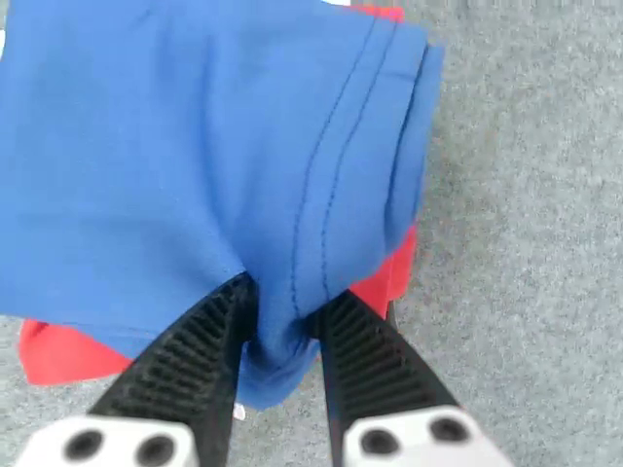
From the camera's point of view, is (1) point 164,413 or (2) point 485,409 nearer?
(1) point 164,413

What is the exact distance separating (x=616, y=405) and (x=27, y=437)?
1.262 feet

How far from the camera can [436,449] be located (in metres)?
0.073

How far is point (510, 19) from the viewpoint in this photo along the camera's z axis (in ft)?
0.869

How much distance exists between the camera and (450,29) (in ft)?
0.854

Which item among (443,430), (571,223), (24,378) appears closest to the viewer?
(443,430)

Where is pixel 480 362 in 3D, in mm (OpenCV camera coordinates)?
(114, 88, 292)

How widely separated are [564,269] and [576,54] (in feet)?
0.445

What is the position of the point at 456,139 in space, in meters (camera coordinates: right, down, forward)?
(0.091, -0.054, 0.270)

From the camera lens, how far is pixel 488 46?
26.5 cm

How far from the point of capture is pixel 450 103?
0.873ft

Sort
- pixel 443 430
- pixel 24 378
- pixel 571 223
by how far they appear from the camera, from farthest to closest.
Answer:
pixel 571 223 → pixel 24 378 → pixel 443 430

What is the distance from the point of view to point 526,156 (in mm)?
278

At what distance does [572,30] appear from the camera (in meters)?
0.272

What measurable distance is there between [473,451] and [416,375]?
0.068 feet

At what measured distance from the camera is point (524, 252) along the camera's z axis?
0.940 feet

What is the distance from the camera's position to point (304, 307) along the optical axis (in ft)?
0.428

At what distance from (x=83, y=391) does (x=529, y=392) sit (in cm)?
28.2

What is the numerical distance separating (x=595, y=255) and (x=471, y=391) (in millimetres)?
122

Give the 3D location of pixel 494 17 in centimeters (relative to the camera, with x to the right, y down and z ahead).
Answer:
(11.2, -12.4, 26.3)

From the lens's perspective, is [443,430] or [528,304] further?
[528,304]

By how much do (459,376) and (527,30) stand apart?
0.220 m

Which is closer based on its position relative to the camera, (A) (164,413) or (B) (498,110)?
(A) (164,413)
